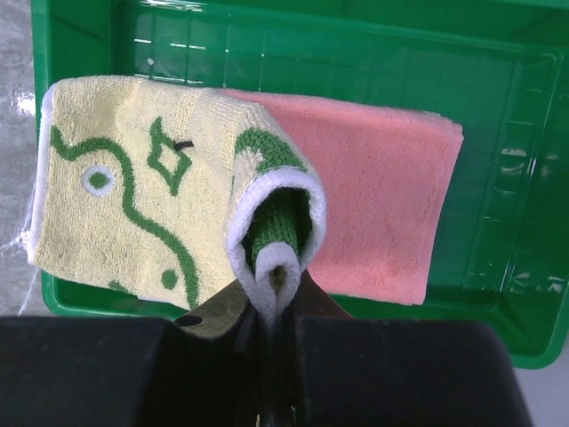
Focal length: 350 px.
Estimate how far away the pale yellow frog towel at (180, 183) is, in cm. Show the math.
Actual span: about 12.1 cm
Opposite edges: (163, 299), (195, 88)
Span in the image = sqrt((195 - 163)^2 + (299 - 88)^2) = 213 px
Depth = focal length * actual span / span in the image = 350 * 12.1 / 213 = 19.9 cm
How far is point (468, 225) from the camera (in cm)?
29.0
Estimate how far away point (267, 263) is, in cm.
8.0
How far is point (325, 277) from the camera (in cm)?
24.8
